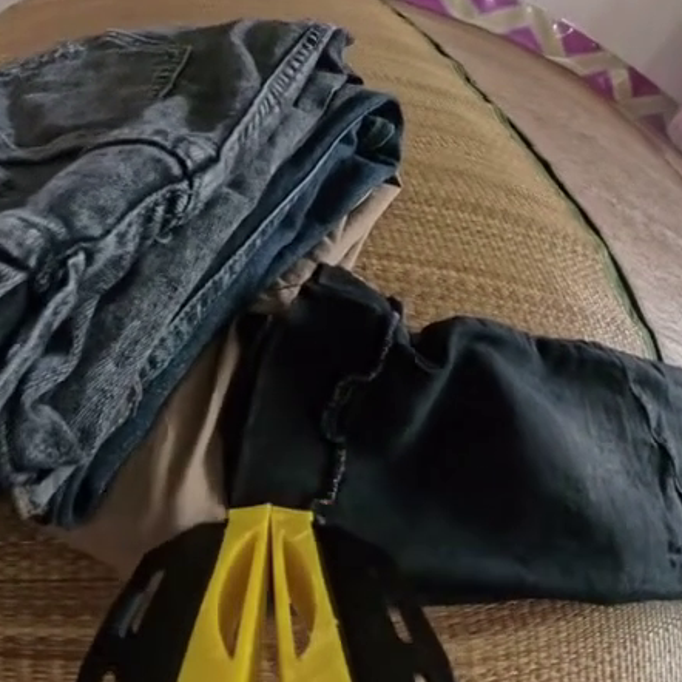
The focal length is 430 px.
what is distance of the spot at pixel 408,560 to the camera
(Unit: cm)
About 19.8 cm from the camera.
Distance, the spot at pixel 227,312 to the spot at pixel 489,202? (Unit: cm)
roughly 34.9 cm
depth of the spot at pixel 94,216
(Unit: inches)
It's 4.4 in away.
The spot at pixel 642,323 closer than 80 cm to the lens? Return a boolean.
True
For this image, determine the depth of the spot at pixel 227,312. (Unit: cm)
About 21.9 cm from the camera.
